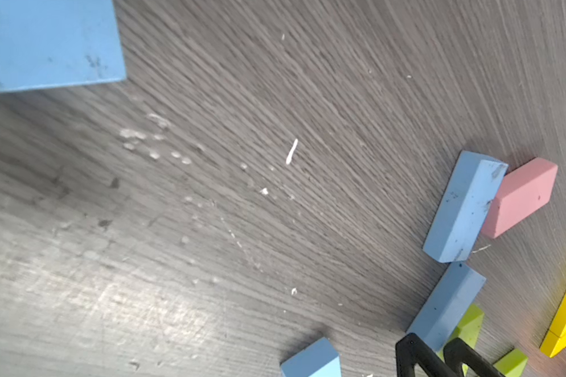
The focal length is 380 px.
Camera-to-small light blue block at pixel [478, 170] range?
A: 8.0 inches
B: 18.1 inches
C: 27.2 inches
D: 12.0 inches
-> A
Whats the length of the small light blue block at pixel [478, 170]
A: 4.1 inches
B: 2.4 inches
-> B
